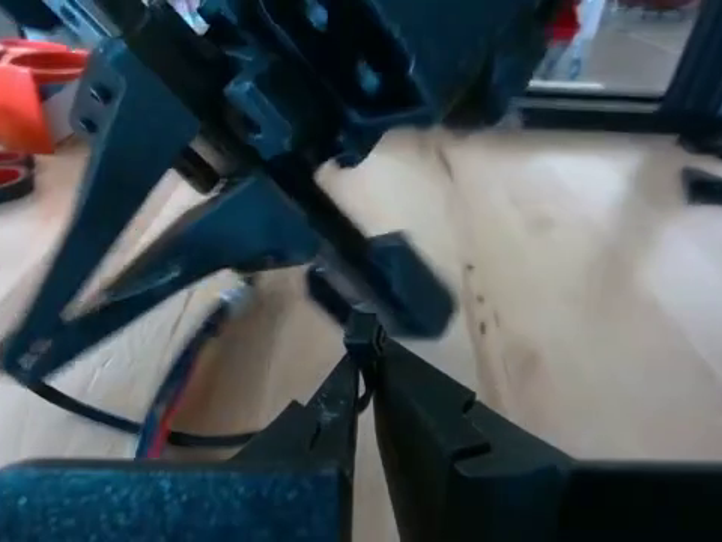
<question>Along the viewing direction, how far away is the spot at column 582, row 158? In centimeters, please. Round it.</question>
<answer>The depth is 40 cm.</answer>
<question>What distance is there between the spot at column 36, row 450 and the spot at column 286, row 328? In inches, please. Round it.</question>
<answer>That's roughly 4 in.</answer>
